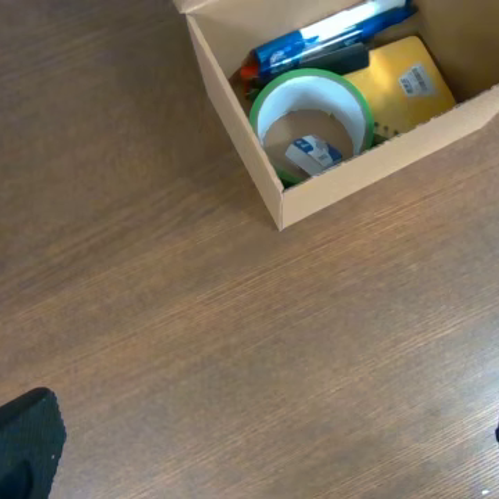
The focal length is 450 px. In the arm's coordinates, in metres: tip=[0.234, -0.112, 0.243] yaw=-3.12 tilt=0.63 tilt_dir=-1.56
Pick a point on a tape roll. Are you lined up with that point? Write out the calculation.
Tape roll: pixel (308, 89)
Where the gripper would land if lowered straight down: (282, 353)
Error right in the picture: about 0.018 m
Error up in the picture: about 0.199 m
Picture right, in the arm's axes = (cos(yaw), sin(yaw)) = (cos(-3.12), sin(-3.12)) = (-1.000, -0.022)
Picture up, in the arm's axes = (-sin(yaw), cos(yaw)) = (0.022, -1.000)
Move = error right * picture right + error up * picture up = 0.018 * (-1.000, -0.022) + 0.199 * (0.022, -1.000) = (-0.014, -0.199) m
Goal = tip + move = (0.234, -0.112) + (-0.014, -0.199) = (0.220, -0.311) m
Length of the move = sqrt((-0.014)^2 + (-0.199)^2) = 0.199 m
Lined up (within 0.02 m)? 0.199 >= 0.02, so no
